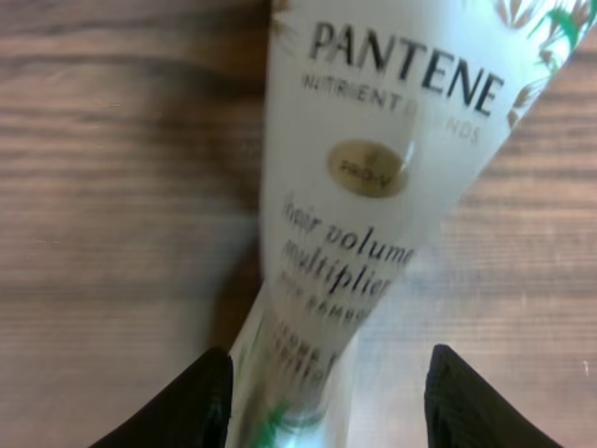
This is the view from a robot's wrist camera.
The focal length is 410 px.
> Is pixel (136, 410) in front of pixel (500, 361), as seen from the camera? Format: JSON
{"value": false}
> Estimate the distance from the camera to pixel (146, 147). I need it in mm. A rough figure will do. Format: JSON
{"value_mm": 118}
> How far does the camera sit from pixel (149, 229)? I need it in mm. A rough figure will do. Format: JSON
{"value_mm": 131}
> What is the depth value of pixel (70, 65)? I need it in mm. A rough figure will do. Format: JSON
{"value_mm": 109}
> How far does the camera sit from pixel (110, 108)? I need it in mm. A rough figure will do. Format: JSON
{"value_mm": 114}
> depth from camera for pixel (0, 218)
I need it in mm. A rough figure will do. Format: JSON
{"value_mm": 132}
